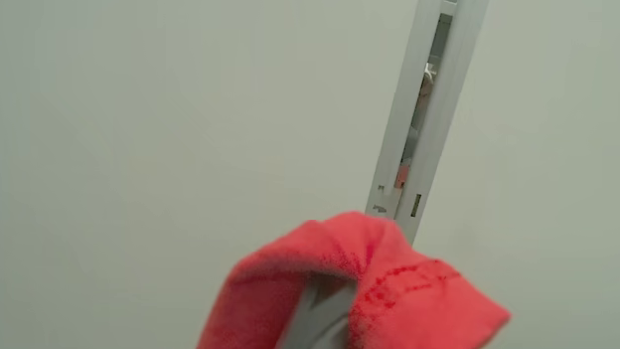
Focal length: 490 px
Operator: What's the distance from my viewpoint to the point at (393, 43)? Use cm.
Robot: 63.1cm
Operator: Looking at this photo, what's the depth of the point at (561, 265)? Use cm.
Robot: 72.9cm
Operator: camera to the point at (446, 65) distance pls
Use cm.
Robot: 64.7cm
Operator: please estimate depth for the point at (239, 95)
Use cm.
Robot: 63.5cm
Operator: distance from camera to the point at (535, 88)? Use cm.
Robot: 65.4cm
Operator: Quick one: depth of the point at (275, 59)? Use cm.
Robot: 62.5cm
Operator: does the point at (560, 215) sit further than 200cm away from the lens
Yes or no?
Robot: no
